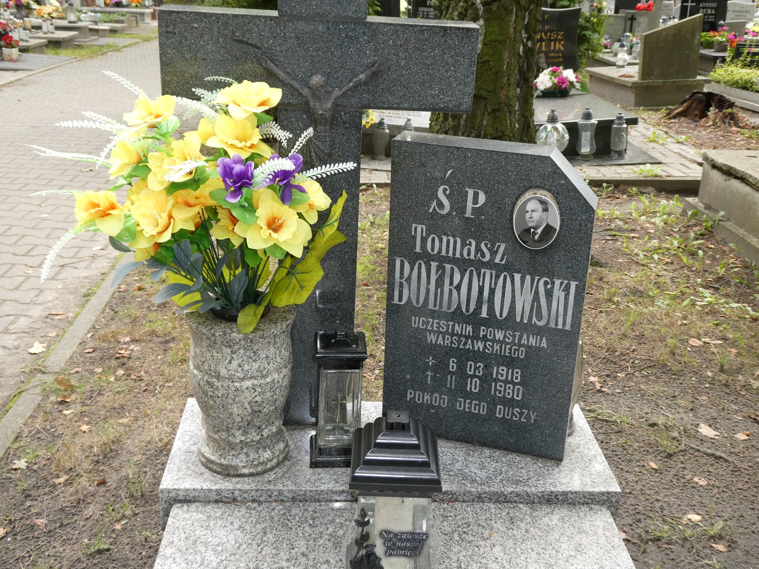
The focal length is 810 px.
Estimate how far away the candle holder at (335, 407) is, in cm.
157.9
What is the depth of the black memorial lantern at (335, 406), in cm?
157.9
